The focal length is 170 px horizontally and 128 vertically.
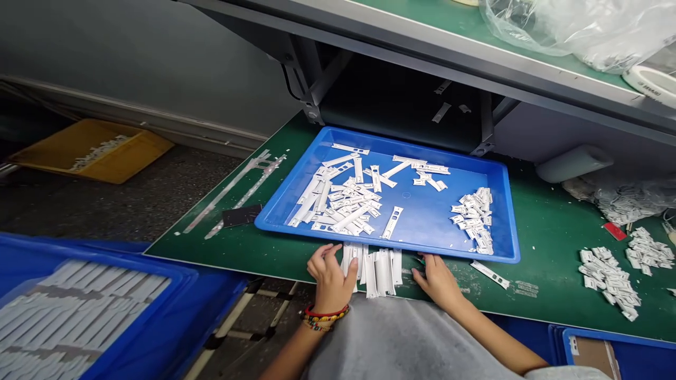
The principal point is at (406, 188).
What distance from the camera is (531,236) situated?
525 millimetres

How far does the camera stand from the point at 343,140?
544 millimetres

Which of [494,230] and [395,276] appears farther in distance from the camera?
[494,230]

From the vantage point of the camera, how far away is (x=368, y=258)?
15.20 inches

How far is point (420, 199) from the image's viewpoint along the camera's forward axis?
49.1cm

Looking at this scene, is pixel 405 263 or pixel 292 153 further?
pixel 292 153

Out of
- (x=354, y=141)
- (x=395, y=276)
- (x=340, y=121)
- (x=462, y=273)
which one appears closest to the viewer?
(x=395, y=276)

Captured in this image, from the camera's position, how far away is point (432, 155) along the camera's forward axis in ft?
1.877

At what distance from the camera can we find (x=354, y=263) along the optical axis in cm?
31.7

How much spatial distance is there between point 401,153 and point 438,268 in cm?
42.2

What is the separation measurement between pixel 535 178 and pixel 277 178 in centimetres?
87.3

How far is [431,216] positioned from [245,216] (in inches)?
17.52

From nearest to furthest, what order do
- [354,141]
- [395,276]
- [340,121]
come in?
1. [395,276]
2. [340,121]
3. [354,141]

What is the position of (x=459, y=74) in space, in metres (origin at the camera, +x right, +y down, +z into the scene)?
(0.074, -0.211, 0.241)

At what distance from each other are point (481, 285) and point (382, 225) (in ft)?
1.022

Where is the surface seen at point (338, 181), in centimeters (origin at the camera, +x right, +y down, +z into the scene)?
(-18.7, -2.6, 46.8)

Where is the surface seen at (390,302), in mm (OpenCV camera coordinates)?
(-31, 283, 325)

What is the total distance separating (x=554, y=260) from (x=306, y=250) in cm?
66.7

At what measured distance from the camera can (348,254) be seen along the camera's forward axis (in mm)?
378

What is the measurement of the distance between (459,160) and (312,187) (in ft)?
1.542

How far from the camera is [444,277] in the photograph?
344mm

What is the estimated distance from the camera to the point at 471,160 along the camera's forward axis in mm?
605

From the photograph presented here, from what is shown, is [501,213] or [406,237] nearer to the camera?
[406,237]
